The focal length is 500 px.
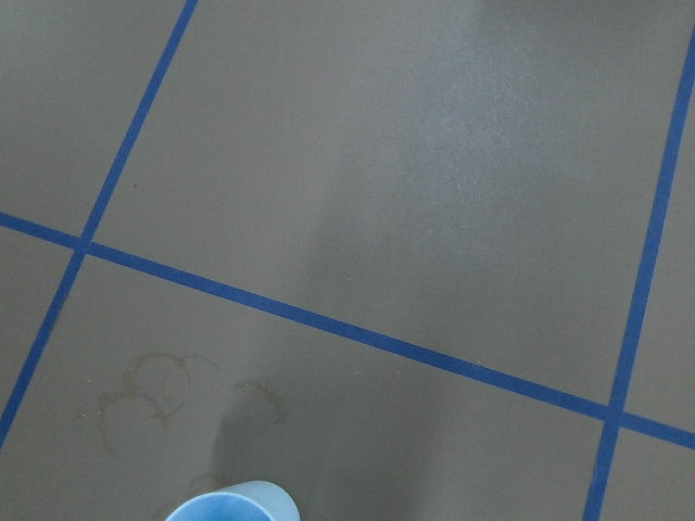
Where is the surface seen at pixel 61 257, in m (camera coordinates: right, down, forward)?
(-0.220, -0.001, 0.384)

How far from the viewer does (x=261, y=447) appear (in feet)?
1.128

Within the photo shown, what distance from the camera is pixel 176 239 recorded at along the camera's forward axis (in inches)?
14.95

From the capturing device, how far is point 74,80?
0.416 meters

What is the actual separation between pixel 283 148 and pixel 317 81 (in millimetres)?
61

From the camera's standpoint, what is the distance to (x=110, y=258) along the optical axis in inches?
15.00

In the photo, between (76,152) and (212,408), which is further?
(76,152)

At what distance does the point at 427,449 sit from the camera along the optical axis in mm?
335

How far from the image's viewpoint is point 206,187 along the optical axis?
38.7cm

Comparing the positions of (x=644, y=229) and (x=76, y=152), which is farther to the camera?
(x=76, y=152)

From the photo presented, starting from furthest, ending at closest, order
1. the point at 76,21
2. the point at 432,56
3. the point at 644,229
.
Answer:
the point at 76,21, the point at 432,56, the point at 644,229

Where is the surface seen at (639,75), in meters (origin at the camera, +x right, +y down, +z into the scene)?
(0.220, -0.139, 0.378)

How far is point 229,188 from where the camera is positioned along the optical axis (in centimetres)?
38.5

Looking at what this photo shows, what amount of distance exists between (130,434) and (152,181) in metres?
0.188

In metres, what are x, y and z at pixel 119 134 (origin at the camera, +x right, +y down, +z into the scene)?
(-0.183, -0.100, 0.402)

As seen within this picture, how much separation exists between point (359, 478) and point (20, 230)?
31.9cm

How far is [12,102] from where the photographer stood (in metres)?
0.416

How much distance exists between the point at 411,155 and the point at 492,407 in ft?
0.622

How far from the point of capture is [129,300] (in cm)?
37.3

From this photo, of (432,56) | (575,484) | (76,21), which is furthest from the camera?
(76,21)

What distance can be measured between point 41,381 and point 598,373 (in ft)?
1.292

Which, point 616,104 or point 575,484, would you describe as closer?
point 575,484

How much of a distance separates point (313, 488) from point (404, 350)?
111 mm
